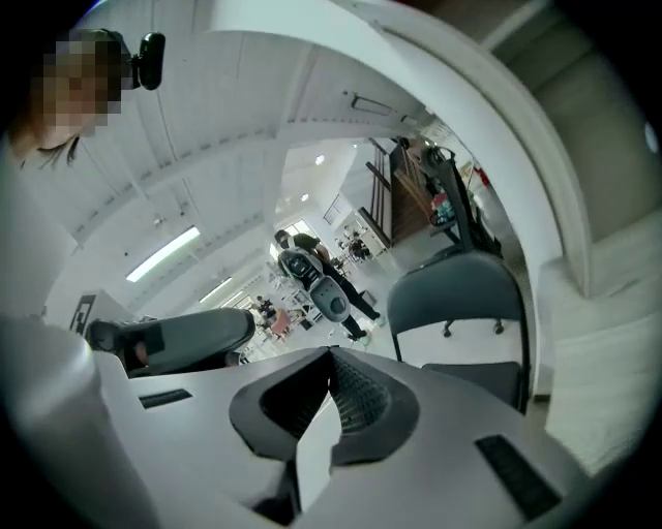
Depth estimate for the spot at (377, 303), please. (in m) 2.30 metres
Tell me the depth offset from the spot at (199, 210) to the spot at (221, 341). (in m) -1.73 metres
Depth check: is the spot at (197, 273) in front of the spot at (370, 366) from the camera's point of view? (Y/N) N
